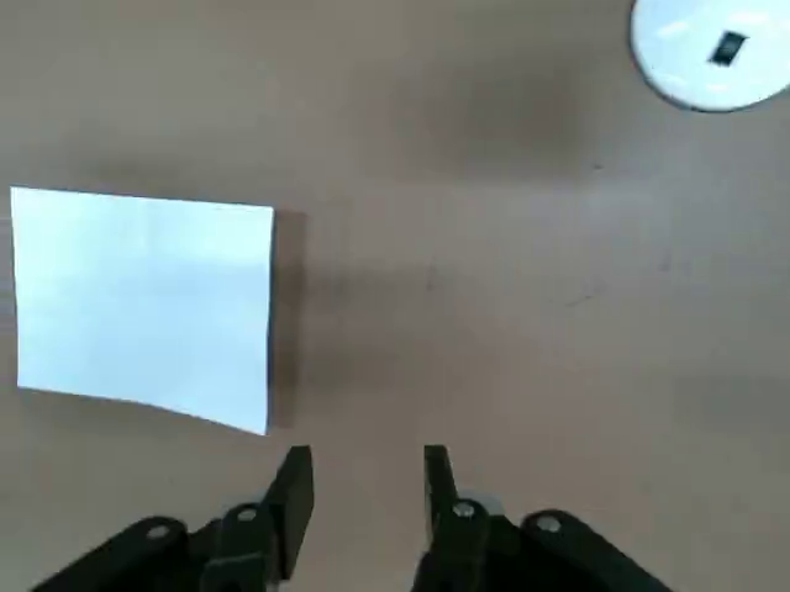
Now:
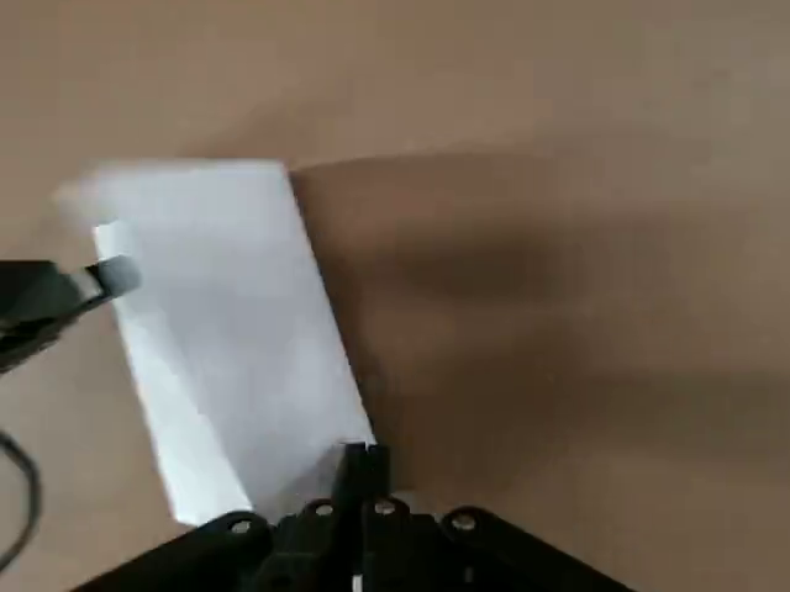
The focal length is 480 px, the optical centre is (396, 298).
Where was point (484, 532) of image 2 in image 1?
on the gripper
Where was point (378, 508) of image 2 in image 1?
on the gripper
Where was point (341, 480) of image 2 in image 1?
on the gripper
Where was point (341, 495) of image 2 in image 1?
on the gripper
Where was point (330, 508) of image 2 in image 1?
on the gripper
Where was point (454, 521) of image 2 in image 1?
on the gripper
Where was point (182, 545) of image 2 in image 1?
on the gripper
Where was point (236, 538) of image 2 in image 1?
on the gripper
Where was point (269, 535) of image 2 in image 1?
on the gripper
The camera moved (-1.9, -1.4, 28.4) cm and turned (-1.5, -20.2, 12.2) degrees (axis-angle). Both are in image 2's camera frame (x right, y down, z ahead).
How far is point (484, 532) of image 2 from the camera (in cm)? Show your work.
Match in image 1: it moves with the camera, so can't triangulate
Depth: about 9.8 cm
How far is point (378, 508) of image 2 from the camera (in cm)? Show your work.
Match in image 1: it moves with the camera, so can't triangulate
Depth: about 10.8 cm
